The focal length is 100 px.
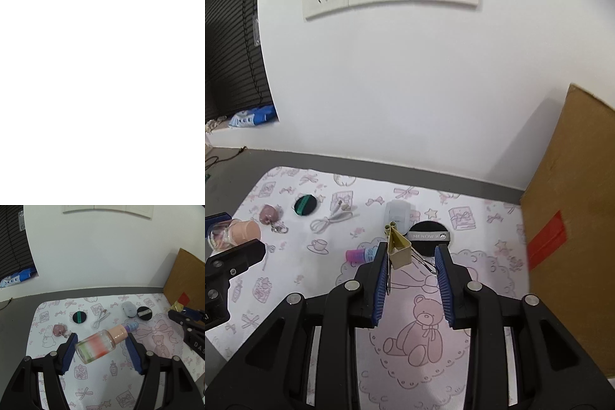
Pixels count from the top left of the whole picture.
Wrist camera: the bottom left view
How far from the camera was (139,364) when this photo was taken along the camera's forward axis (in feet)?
0.208

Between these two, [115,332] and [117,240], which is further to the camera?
[117,240]

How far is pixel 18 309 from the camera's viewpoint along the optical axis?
0.986 feet

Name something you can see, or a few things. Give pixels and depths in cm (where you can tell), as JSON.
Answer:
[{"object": "black compact", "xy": [144, 313], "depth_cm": 28.6}, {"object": "clip", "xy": [177, 306], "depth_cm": 13.2}, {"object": "green band", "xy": [79, 317]}, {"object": "small glass bottle", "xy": [96, 347]}, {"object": "pink heart keychain", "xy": [58, 329], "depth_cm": 23.8}, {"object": "pink-blue tube", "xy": [131, 326], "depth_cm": 25.2}]

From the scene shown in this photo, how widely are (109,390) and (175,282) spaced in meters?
0.410

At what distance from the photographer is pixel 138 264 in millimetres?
311

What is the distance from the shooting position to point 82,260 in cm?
28.1

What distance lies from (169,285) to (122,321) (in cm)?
26.0

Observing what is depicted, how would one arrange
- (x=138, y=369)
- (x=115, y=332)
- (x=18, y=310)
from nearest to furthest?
(x=138, y=369), (x=115, y=332), (x=18, y=310)

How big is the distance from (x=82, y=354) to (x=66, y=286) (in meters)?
0.321

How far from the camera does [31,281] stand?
301mm

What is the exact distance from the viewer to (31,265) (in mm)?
283

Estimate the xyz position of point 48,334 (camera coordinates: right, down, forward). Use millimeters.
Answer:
(-161, 79, 247)

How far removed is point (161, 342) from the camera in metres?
0.237

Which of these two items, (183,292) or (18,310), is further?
(18,310)

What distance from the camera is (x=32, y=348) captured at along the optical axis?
213 mm

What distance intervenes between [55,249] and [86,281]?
0.167 meters

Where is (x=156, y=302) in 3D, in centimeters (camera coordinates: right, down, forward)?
(21.0, -2.2, 33.9)
